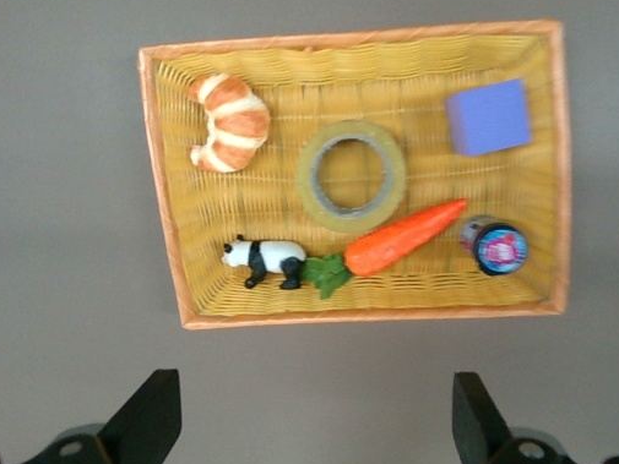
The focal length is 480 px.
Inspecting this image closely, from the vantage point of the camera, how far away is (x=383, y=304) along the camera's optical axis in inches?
19.57

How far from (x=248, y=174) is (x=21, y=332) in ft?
1.122

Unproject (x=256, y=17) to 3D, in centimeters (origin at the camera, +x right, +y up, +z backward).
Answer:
(-5.4, 22.5, -49.7)

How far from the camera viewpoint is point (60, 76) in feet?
1.747

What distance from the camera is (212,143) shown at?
488 mm

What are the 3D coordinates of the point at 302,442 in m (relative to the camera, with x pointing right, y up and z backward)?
(-0.008, -0.259, -0.589)

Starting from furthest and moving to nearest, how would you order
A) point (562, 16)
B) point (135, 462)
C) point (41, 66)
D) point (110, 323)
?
point (110, 323), point (41, 66), point (562, 16), point (135, 462)

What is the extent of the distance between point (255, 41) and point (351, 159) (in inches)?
6.12

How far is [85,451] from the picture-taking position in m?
0.113

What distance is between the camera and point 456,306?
0.479m

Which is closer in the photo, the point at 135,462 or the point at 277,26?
the point at 135,462

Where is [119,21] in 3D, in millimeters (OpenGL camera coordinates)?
(-201, 224, -514)

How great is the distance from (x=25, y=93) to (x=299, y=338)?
410 millimetres

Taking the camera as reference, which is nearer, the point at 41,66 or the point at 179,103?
the point at 179,103

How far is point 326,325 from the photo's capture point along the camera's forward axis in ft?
1.825

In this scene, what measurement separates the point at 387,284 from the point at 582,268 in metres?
0.221

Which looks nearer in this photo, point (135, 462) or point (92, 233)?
point (135, 462)

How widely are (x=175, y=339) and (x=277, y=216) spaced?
7.72 inches

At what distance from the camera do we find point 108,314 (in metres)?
0.583

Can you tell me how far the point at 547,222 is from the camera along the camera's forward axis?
1.492 ft

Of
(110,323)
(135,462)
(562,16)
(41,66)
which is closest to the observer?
(135,462)

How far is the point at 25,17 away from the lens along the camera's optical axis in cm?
52.4

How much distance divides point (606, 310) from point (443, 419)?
8.99 inches
